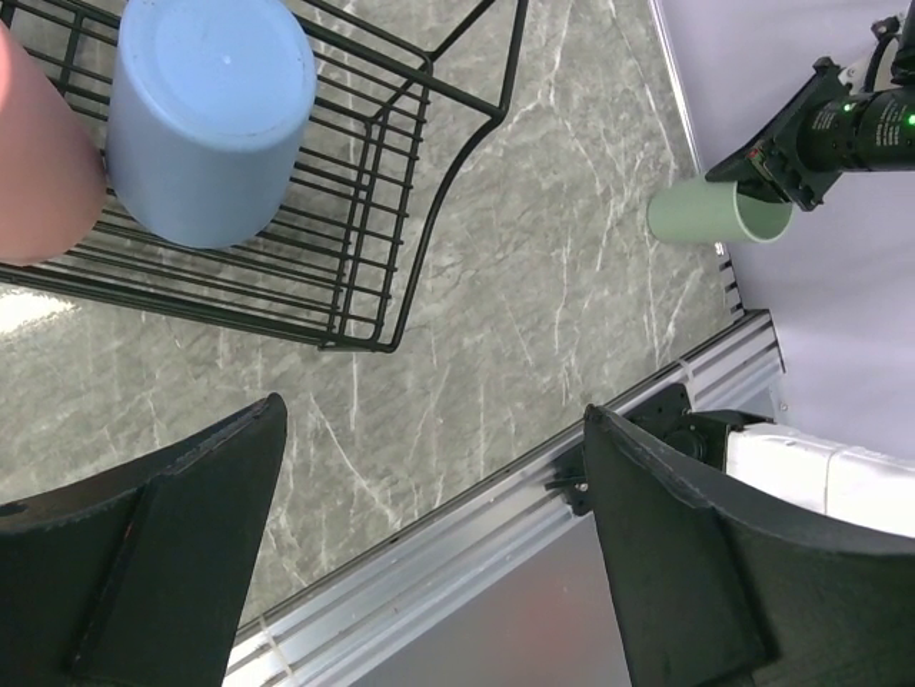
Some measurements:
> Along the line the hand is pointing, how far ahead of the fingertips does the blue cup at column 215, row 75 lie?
9.7 centimetres
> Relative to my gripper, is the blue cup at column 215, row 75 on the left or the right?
left
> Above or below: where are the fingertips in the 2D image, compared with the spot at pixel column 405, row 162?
below
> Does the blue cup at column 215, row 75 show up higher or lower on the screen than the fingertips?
higher
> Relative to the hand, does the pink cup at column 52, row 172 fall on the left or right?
left
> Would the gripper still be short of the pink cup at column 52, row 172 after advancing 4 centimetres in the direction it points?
yes
